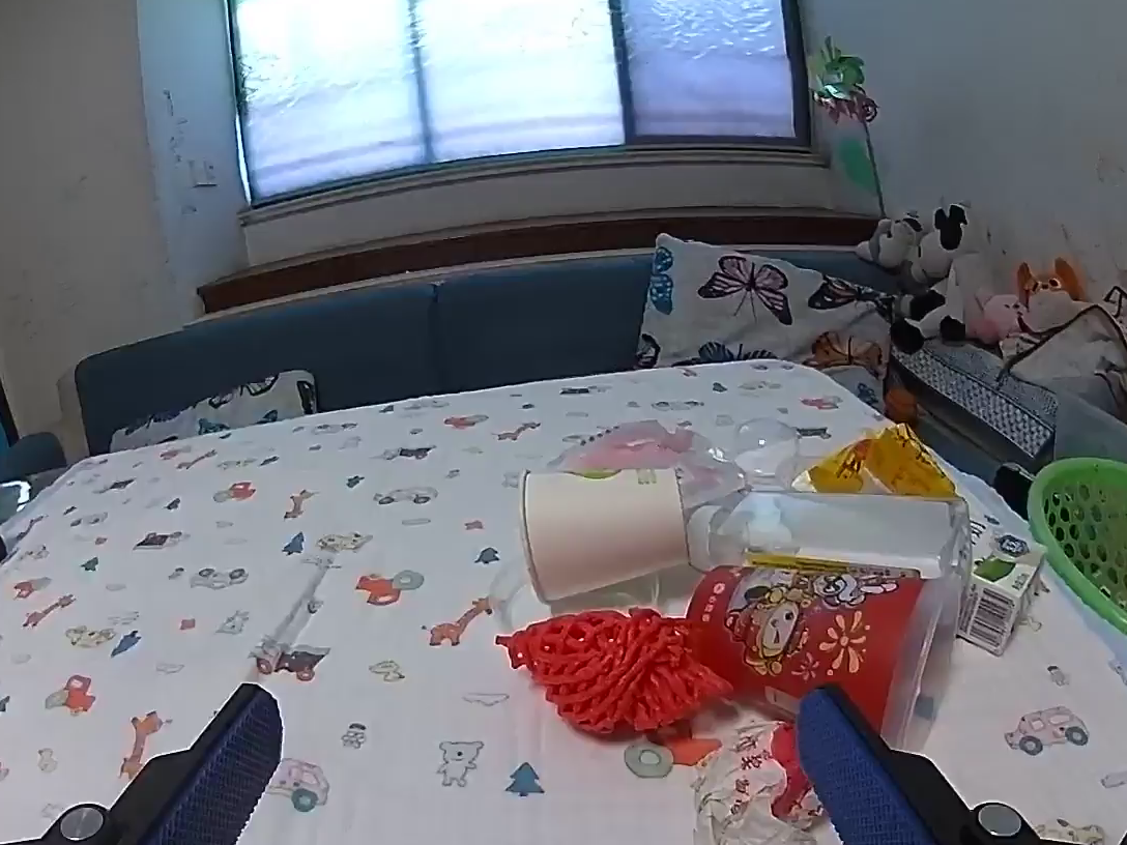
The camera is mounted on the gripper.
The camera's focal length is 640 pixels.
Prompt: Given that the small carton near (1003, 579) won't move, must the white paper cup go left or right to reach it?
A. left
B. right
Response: B

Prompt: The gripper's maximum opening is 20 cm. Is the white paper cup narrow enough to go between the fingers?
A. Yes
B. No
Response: A

